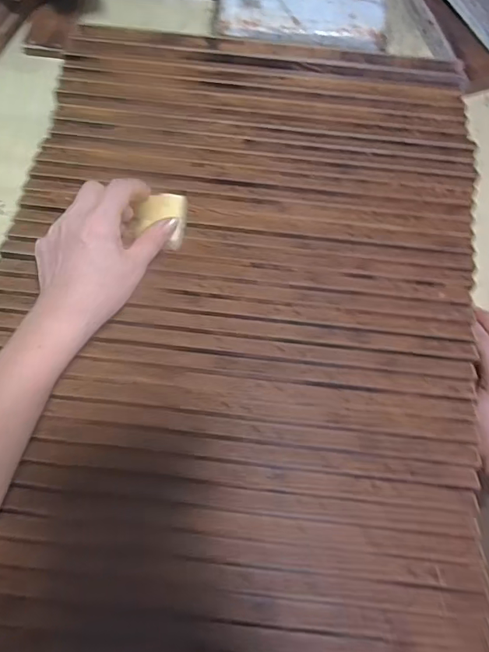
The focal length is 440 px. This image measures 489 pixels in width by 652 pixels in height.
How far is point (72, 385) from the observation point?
406 mm

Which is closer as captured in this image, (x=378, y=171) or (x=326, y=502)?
(x=326, y=502)

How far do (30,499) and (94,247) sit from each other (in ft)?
0.728

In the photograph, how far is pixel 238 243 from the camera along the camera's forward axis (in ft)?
1.418

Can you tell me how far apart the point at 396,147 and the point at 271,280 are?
0.209 metres

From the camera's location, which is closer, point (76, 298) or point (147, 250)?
point (76, 298)

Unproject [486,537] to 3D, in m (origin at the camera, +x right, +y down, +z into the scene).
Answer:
(0.225, 0.190, 0.466)

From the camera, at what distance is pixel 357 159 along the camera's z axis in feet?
1.502

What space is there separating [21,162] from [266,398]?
40.1 cm

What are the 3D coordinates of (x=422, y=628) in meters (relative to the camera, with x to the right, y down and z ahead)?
(0.137, 0.228, 0.397)

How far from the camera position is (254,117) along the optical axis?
46.1cm

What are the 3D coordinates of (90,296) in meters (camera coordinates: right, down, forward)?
(-0.118, -0.025, 0.334)

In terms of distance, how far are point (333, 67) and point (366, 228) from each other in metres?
0.207

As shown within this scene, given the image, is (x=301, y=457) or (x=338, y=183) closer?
(x=301, y=457)

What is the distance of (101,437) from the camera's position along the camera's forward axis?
1.324ft

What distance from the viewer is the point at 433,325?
0.437m

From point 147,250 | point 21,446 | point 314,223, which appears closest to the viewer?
point 21,446

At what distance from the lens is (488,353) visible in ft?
1.470

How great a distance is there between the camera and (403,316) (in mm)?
438

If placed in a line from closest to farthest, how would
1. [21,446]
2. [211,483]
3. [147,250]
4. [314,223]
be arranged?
[21,446] < [147,250] < [211,483] < [314,223]

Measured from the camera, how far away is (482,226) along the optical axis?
0.527m

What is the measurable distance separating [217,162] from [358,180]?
0.498 feet

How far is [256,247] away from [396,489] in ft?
0.800
